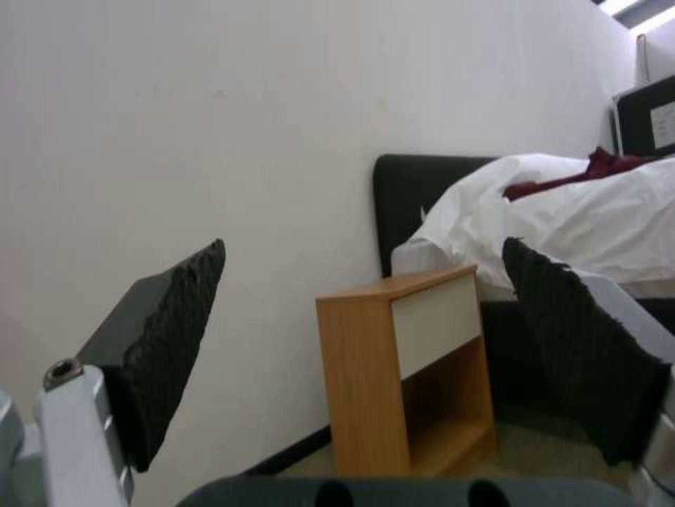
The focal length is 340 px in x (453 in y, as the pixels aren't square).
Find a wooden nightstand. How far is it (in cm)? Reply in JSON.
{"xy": [401, 336], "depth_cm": 79.2}
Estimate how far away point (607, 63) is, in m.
3.417
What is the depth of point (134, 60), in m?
0.976
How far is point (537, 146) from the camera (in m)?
2.383
